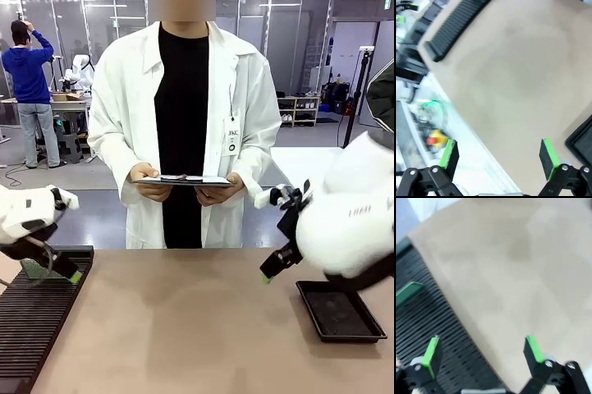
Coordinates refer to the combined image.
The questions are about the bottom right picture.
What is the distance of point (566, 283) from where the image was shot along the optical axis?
334 millimetres

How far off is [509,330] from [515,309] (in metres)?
0.047

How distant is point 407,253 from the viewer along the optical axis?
0.305 metres

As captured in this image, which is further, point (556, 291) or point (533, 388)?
point (556, 291)

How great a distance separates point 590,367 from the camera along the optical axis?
30.3cm

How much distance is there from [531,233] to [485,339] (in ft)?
0.929

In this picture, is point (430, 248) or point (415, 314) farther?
point (430, 248)

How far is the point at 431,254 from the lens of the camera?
13.15 inches

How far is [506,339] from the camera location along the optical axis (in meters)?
0.309

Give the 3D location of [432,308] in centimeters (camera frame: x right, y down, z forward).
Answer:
(-12.9, 2.5, 29.0)

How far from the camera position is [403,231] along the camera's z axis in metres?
1.314

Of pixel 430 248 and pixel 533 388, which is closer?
pixel 533 388

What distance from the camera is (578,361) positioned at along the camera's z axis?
12.03 inches

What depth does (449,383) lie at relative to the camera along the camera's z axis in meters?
0.264

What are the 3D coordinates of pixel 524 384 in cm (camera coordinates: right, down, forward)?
(7.3, 20.2, 29.3)

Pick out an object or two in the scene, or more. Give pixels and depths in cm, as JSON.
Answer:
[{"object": "black ribbed rack", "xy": [423, 328], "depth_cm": 28.2}, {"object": "green PCB", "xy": [396, 298], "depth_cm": 23.9}]

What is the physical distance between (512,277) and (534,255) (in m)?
0.082

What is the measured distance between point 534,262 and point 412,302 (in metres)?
0.294
